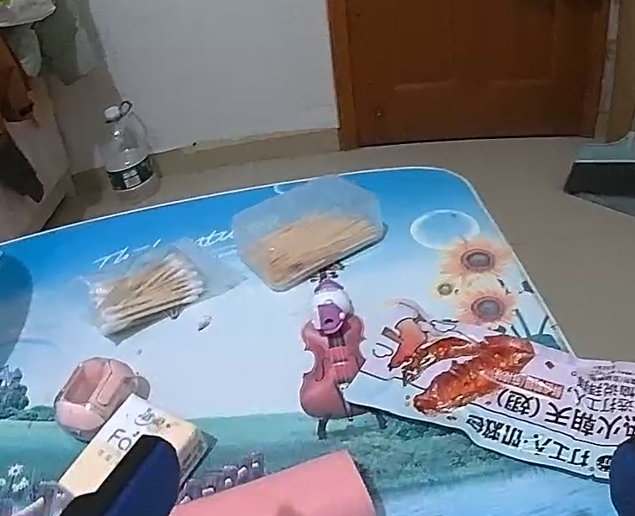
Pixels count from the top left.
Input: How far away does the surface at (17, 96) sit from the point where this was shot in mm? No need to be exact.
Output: 1093 mm
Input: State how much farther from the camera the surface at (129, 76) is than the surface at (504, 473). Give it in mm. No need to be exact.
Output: 1359 mm
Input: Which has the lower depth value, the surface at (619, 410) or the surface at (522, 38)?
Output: The surface at (619, 410)
